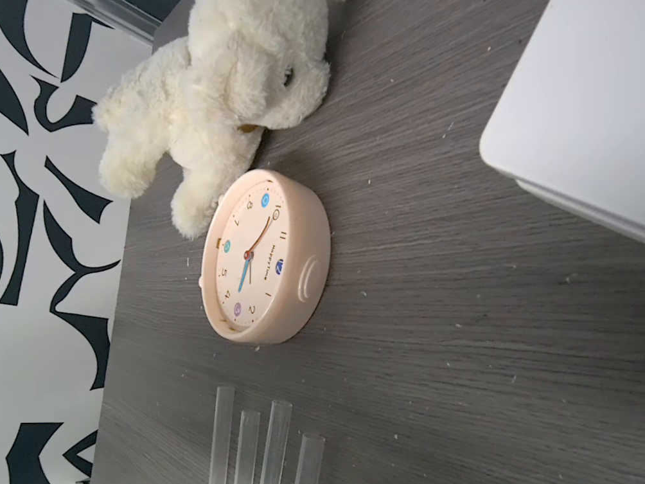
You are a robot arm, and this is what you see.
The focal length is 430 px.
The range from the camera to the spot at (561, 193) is 15.1 cm.
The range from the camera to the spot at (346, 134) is 32.1 cm.
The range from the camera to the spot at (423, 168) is 26.4 cm.
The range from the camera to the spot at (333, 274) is 29.8 cm.
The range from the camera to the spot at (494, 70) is 24.2 cm.
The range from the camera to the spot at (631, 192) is 13.6 cm.
